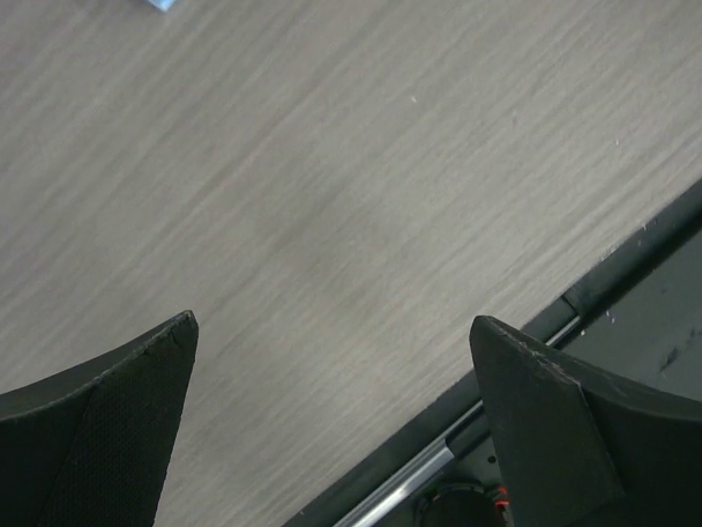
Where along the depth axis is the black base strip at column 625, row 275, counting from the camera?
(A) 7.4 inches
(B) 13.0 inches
B
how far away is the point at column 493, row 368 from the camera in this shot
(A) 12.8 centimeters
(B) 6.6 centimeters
A
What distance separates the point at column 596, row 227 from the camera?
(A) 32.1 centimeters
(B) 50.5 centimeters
A
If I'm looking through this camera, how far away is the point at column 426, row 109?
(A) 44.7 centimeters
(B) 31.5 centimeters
B
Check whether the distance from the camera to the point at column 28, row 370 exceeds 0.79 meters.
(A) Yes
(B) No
B
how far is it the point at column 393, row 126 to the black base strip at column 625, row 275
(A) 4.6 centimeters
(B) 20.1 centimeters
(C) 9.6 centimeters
B
